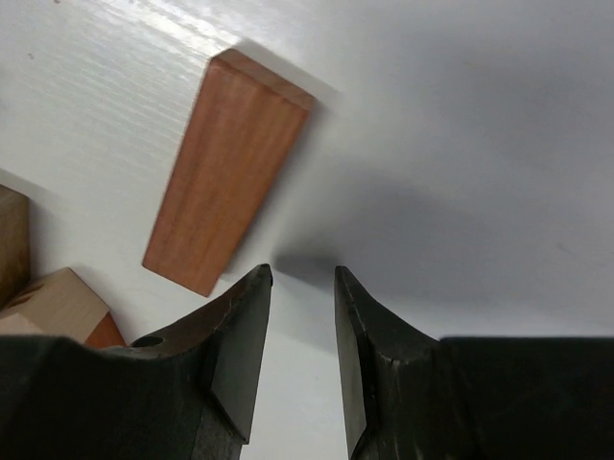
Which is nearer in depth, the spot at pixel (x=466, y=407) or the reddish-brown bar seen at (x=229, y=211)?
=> the spot at pixel (x=466, y=407)
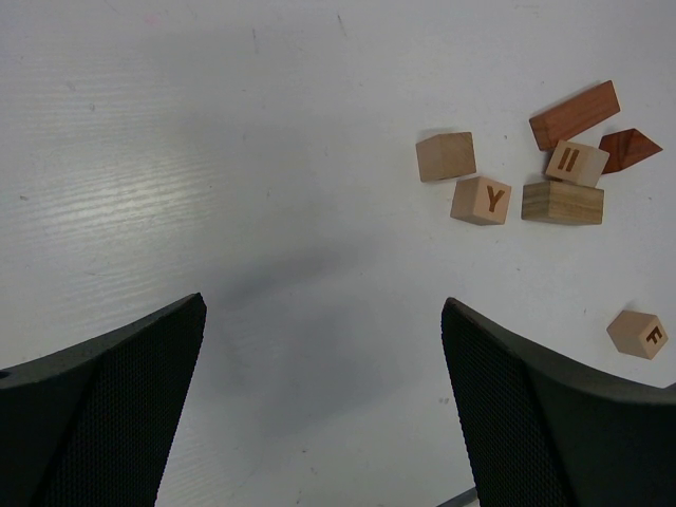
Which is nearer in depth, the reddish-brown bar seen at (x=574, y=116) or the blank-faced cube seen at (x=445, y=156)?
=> the blank-faced cube
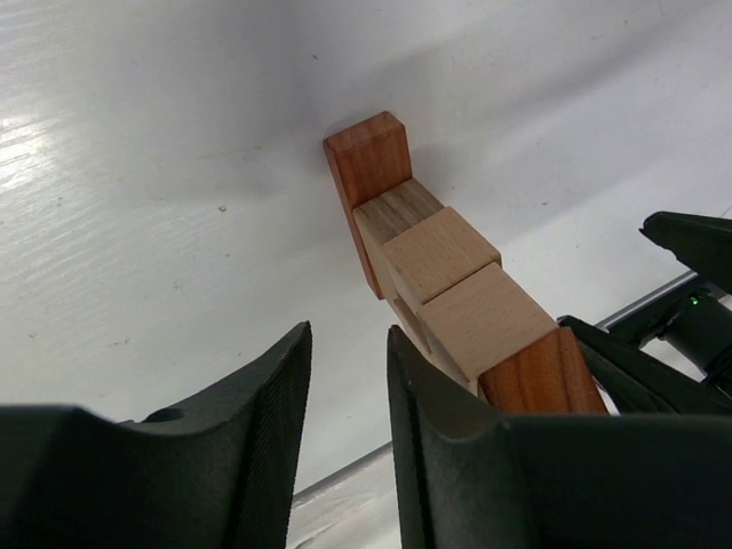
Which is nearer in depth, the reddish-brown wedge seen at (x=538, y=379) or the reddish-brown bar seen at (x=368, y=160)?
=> the reddish-brown wedge
